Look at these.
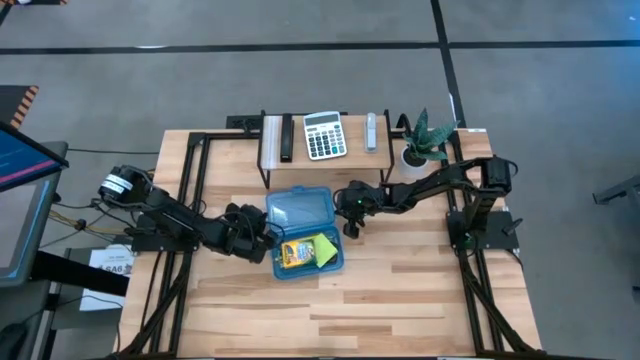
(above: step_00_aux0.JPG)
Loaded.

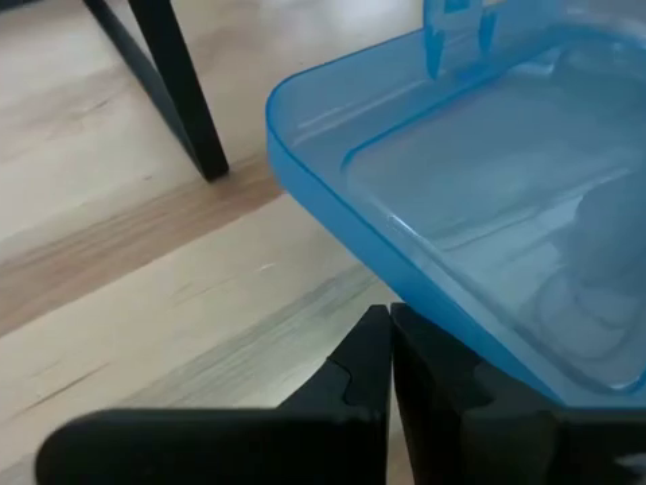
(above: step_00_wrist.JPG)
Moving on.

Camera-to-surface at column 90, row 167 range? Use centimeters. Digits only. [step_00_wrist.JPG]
20.0

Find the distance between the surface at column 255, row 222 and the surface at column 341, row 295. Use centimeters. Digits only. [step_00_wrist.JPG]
4.8

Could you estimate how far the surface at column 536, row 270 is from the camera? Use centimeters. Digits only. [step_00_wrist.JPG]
14.7

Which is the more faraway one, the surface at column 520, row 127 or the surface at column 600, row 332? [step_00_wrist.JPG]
surface at column 520, row 127

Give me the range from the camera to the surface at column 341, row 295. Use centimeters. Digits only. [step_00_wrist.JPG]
15.5

